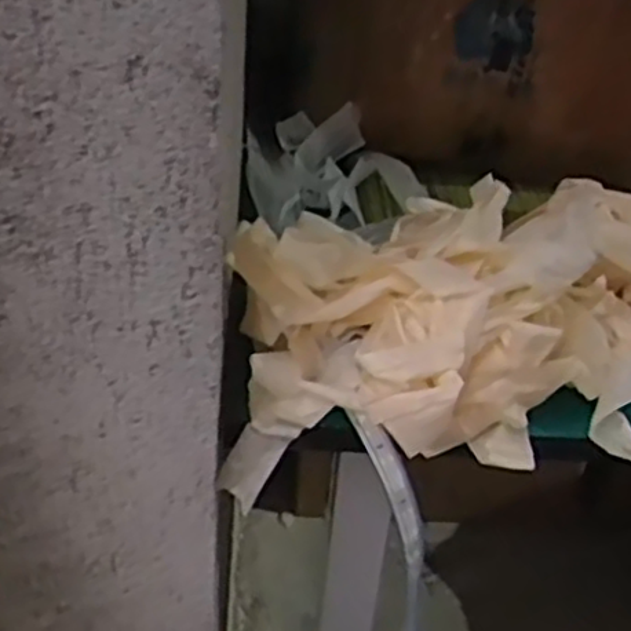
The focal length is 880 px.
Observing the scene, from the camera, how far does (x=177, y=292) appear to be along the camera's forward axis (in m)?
0.384

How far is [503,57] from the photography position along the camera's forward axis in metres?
0.651

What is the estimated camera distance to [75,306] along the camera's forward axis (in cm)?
38.4

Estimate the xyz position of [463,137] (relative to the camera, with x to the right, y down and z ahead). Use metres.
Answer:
(0.115, -0.139, 0.684)

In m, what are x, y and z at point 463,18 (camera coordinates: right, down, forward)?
(0.108, -0.217, 0.644)

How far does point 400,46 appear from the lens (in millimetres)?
652

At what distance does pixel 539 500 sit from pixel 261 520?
1.401ft

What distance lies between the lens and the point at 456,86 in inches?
25.79

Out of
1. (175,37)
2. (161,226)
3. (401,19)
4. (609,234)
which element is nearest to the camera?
(175,37)

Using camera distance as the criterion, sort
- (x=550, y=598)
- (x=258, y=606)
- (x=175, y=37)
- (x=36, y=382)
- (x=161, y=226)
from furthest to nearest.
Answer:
(x=550, y=598), (x=258, y=606), (x=36, y=382), (x=161, y=226), (x=175, y=37)

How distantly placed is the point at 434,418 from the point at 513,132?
34.2 centimetres

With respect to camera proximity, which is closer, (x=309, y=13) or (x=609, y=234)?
(x=609, y=234)

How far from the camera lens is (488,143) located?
2.258 ft

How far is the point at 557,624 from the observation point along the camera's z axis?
1387mm

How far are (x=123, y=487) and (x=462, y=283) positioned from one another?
198 millimetres

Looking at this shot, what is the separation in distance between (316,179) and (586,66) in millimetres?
216

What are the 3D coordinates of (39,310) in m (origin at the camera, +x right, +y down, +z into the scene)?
(-0.120, -0.002, 0.385)

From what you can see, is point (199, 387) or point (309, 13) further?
point (309, 13)

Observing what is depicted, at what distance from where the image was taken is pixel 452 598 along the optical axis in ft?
4.160

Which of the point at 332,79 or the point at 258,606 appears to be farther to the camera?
the point at 258,606

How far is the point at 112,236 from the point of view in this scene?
0.367m

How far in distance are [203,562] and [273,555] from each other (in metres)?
0.833

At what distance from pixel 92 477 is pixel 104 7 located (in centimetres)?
23.0
